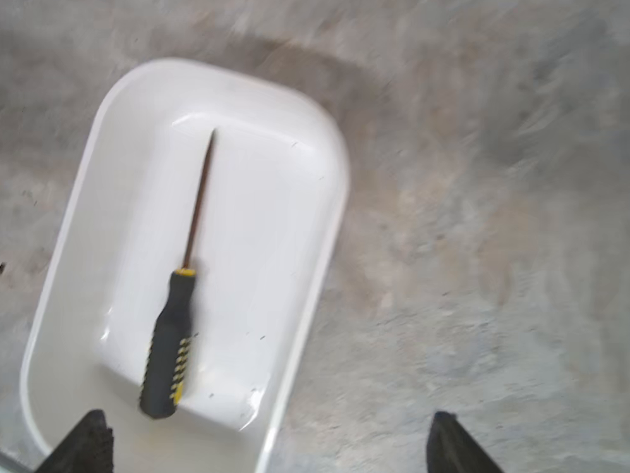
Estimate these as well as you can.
Before grasping the screwdriver at pixel (171, 345), does the gripper need to go left? Answer yes or no.
Answer: yes
In which direction and by how much should the end effector translate sideways to align with the bin at pixel (281, 193), in millimetres?
Answer: 4 mm to the left, more or less.
Determine the axial distance between the fingertips and the screwdriver at pixel (171, 345). I need it in millimetres.
Answer: 153 mm forward.
After going 300 mm forward, am I still short of the bin at pixel (281, 193)? Answer yes or no.
Answer: no
